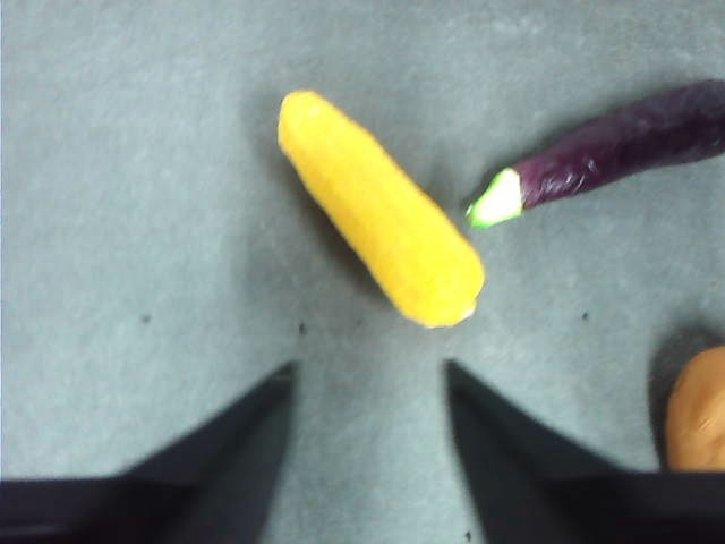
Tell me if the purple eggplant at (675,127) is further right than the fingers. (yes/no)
yes

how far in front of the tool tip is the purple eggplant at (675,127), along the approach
156 millimetres or so.

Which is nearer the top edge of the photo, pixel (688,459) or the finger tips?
The finger tips are closer to the top edge than pixel (688,459).

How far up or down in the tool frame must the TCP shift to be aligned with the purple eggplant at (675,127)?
The gripper should go 49 millimetres up.

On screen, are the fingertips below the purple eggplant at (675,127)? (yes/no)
Yes.

